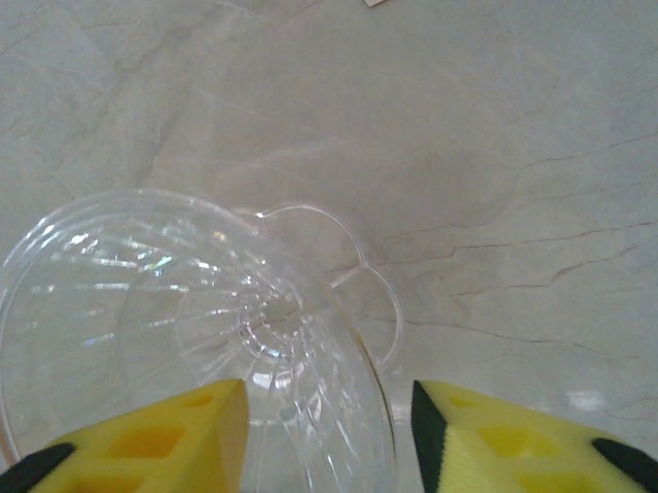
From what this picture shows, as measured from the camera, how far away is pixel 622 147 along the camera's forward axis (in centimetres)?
12.9

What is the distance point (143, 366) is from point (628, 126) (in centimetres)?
20.6

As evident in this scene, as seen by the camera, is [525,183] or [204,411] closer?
[204,411]

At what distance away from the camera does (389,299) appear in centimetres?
15.7

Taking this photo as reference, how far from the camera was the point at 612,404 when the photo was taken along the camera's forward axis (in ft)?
0.466

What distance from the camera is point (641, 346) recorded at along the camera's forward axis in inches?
5.38

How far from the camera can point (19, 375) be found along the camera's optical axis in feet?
0.667

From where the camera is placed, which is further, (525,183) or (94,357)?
(94,357)

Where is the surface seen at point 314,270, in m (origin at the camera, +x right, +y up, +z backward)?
(-0.004, -0.009, -0.162)

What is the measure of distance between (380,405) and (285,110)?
0.121 metres

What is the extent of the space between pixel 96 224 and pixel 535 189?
179 mm

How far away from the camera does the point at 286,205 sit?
0.528ft

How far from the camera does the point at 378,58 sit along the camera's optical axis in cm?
14.3

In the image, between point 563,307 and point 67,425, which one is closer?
point 563,307

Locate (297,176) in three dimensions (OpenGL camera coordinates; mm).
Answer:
(-10, 28, -158)

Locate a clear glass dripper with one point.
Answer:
(195, 329)

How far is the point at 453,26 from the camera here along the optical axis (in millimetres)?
136

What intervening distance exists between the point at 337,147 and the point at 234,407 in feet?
0.336
